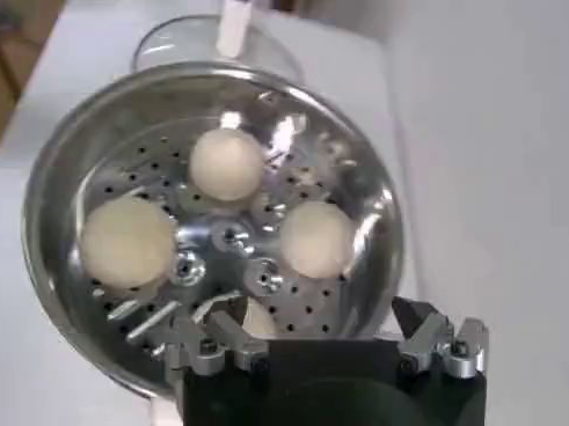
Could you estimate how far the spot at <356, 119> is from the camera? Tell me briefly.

I'd say 28.2 in.

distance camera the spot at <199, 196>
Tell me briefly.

I'd estimate 15.2 in.

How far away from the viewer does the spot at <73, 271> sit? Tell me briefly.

Its depth is about 12.3 in.

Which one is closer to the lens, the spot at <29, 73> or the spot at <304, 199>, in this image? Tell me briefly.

It's the spot at <304, 199>.

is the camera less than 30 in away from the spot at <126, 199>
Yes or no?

Yes

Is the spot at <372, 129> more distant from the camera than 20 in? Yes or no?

Yes

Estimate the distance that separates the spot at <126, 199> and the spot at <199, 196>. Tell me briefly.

approx 3.1 in

